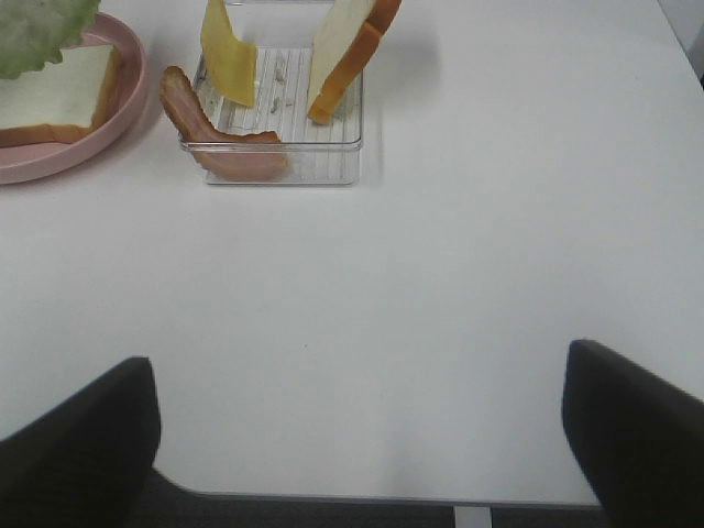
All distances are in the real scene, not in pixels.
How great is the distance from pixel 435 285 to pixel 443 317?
24mm

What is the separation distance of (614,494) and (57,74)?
20.08 inches

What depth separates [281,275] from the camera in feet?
1.261

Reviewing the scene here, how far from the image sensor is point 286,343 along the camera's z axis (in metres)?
0.355

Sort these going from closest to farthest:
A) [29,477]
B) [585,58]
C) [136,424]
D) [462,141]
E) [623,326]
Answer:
[29,477], [136,424], [623,326], [462,141], [585,58]

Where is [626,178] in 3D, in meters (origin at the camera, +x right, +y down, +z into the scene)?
(0.213, -0.050, 0.430)

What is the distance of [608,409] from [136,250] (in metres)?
0.359

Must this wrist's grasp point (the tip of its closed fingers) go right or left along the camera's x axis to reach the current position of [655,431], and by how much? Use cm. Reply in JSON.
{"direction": "right", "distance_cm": 4.8}

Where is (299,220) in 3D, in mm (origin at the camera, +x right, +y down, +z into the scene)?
(-39, -17, 411)

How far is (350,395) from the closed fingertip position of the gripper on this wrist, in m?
0.224

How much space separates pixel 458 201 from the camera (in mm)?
419

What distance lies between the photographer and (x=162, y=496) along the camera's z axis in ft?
1.005

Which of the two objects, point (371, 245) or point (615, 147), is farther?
point (615, 147)

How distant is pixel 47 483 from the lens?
0.080 meters

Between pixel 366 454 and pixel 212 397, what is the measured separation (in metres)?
0.099

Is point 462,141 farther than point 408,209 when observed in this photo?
Yes

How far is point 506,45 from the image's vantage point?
523mm

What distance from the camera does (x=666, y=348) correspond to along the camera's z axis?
35.1 centimetres

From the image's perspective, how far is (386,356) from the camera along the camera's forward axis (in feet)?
1.147

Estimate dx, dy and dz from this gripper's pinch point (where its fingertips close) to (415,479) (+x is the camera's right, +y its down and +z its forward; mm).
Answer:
(35, 101, 189)

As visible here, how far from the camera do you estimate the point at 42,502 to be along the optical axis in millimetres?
78

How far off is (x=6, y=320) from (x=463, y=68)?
0.417 metres

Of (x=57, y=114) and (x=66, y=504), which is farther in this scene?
(x=57, y=114)

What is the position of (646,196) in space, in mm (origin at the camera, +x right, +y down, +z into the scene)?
(223, -36, 420)

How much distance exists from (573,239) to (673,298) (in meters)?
0.073

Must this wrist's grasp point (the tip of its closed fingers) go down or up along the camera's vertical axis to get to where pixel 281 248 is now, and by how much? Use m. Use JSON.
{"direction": "up", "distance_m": 0.028}

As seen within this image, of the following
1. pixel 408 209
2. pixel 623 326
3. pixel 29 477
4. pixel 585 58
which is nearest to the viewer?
pixel 29 477
